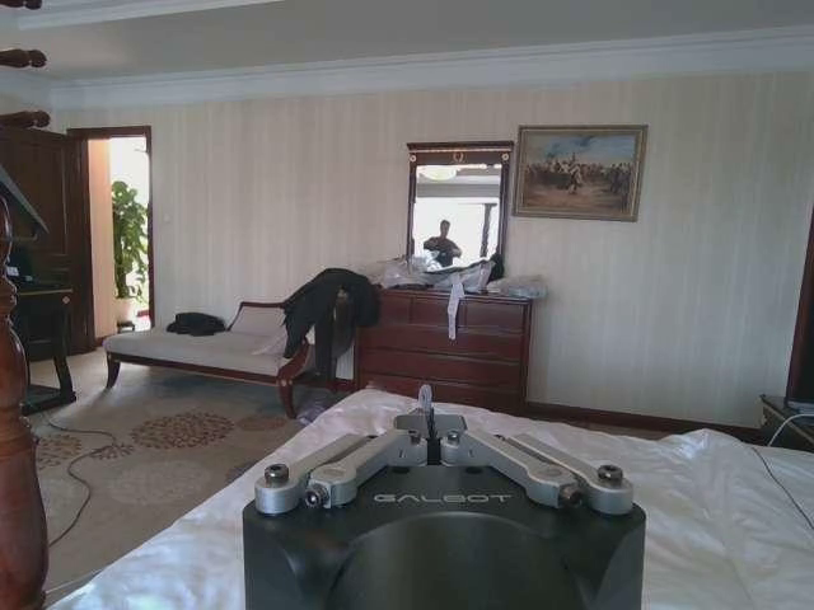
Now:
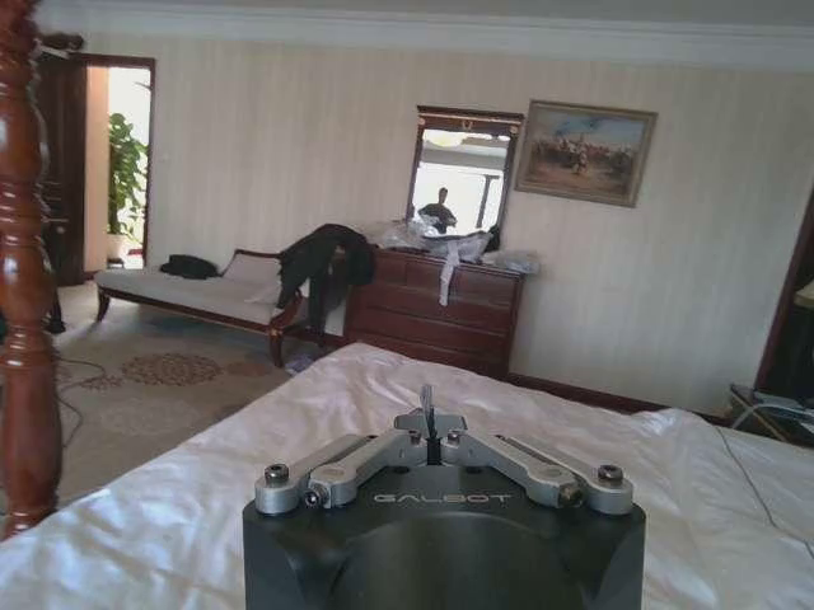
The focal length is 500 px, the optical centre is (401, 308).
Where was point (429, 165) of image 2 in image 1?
[428, 200]
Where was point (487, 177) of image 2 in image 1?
[487, 205]
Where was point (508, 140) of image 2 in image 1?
[500, 167]
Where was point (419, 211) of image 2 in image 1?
[420, 246]
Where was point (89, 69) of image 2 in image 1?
[89, 142]
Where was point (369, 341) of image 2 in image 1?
[381, 382]
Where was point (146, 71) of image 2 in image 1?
[143, 138]
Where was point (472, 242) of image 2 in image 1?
[475, 272]
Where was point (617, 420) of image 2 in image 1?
[643, 447]
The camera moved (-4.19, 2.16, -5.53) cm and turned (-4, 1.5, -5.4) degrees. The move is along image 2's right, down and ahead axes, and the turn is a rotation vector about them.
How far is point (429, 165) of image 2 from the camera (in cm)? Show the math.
Same point in image 1: (428, 200)
Lens distortion: small
With the camera's turn undone = (428, 200) rotated by (4, -1.5, 5.4) degrees = (427, 166)
Disparity in x = 427 − 429 = -2 px, too small to triangulate
Estimated depth ≈ 362.8 cm
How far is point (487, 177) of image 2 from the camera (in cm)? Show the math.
Same point in image 1: (487, 205)
Lens distortion: small
With the camera's turn undone = (487, 205) rotated by (4, -1.5, 5.4) degrees = (486, 177)
Disparity in x = 486 − 487 = -1 px, too small to triangulate
Estimated depth ≈ 353.2 cm
